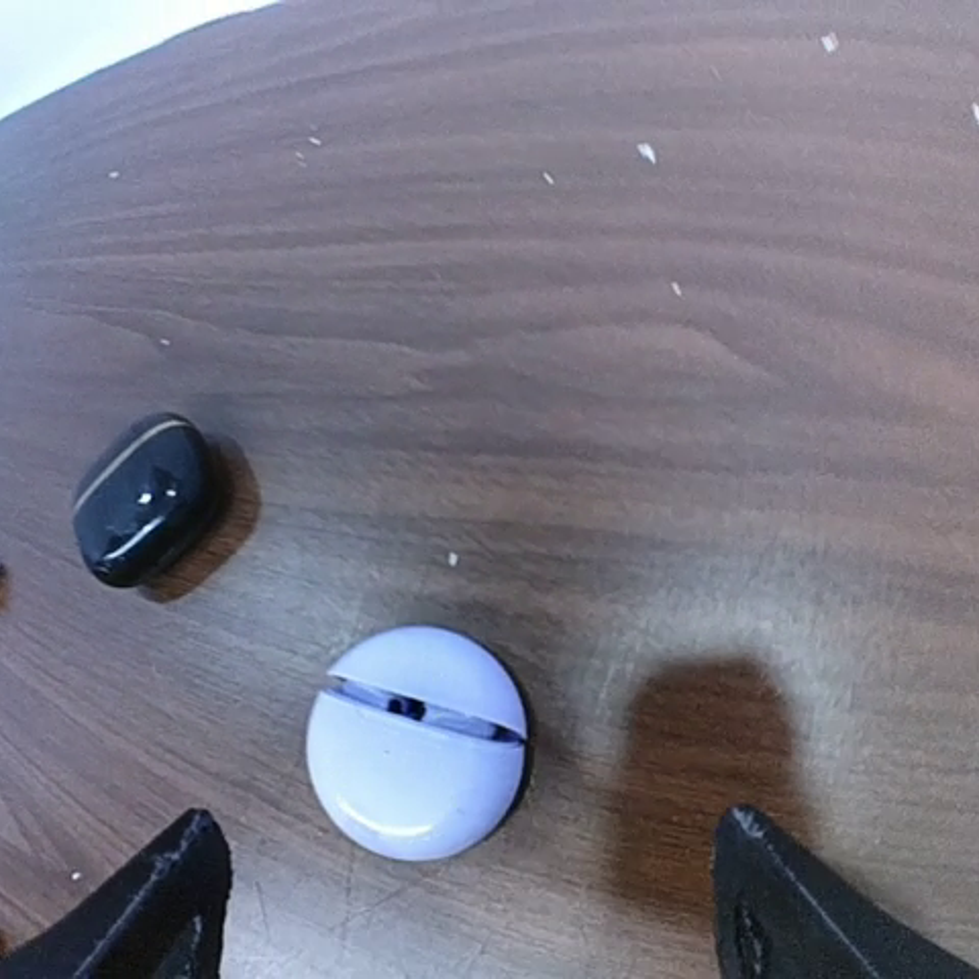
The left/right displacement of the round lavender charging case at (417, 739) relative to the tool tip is 1.0 cm left.
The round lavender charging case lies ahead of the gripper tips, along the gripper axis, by 3.8 cm.
